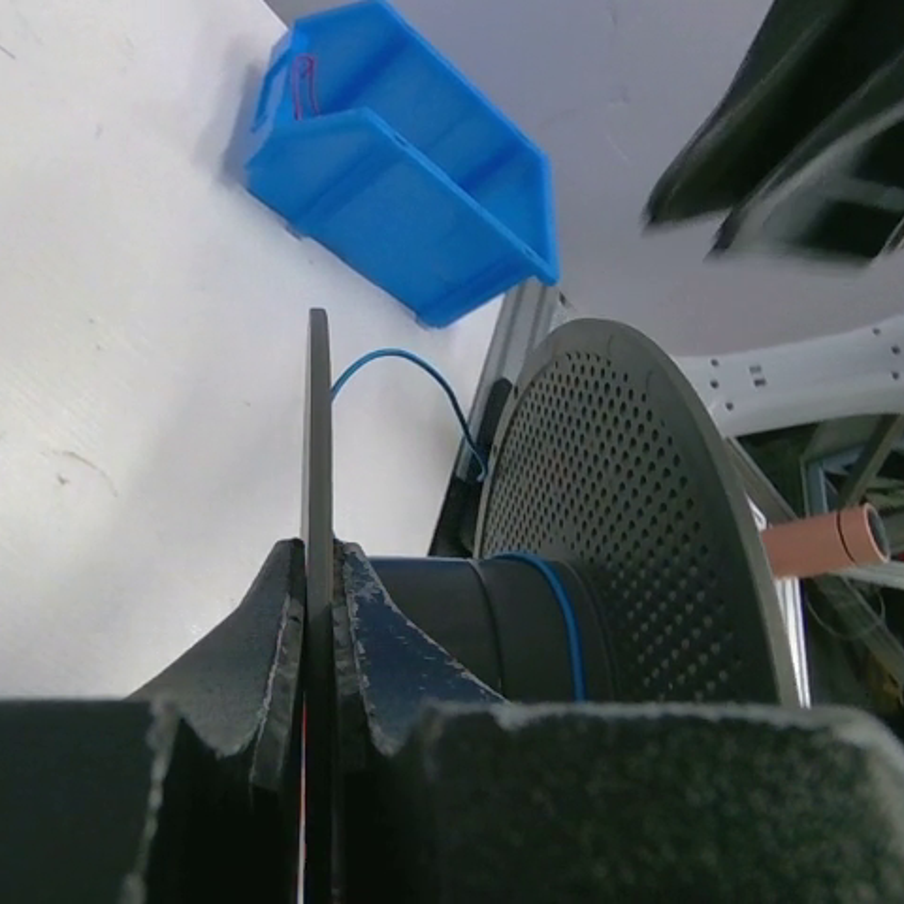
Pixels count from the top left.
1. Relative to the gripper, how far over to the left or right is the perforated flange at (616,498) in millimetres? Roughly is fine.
65 millimetres right or so.
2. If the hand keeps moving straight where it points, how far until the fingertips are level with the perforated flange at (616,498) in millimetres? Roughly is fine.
32 millimetres.
